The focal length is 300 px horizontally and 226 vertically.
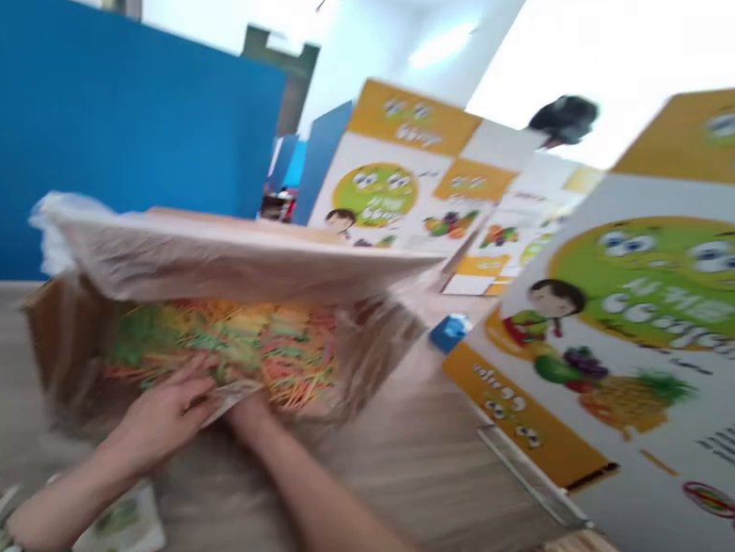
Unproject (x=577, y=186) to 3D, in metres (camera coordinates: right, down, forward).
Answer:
(0.589, -0.346, 1.031)

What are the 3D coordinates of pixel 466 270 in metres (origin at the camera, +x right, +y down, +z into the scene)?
(0.313, -0.026, 1.097)

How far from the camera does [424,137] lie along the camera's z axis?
60.7 cm

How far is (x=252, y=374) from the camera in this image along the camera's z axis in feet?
1.20

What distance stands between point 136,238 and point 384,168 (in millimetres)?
537

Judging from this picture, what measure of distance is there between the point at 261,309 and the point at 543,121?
1371 mm

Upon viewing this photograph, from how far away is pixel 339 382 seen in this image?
17.25 inches

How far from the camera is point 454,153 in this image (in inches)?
26.12

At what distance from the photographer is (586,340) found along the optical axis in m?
0.46

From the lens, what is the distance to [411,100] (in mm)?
543

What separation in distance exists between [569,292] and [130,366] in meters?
0.64

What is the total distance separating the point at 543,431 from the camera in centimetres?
50.2

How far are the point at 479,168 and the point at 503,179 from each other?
10.3 cm

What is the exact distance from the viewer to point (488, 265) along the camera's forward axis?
3.678 feet

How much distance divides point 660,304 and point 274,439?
1.525 feet

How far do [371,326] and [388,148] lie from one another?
0.46 meters

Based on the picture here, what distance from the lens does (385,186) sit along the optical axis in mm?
651

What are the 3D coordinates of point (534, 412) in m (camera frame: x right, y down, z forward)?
(0.235, 0.266, 0.512)

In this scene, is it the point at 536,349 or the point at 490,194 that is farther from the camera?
the point at 490,194
